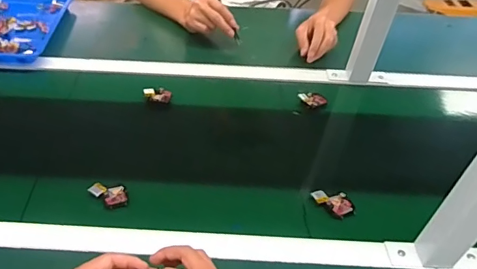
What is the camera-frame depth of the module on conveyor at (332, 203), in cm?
63.4
